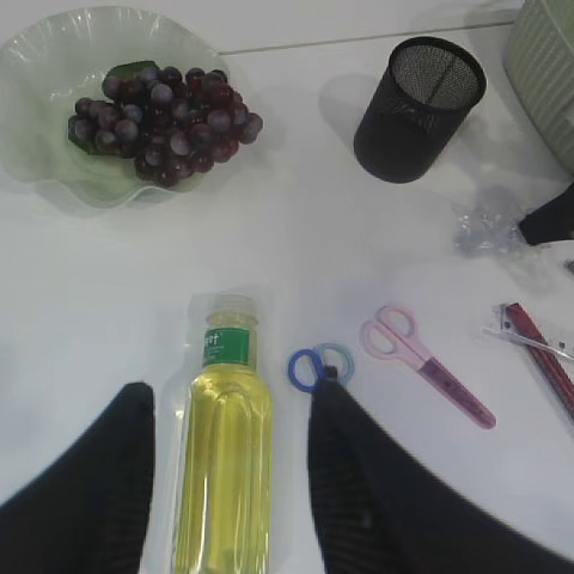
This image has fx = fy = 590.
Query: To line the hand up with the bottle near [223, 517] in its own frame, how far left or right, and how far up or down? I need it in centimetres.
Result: Left by 0.4 cm; down by 21.8 cm.
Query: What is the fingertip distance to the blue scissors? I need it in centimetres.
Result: 36.6 cm.
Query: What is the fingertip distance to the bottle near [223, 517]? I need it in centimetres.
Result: 30.0 cm.
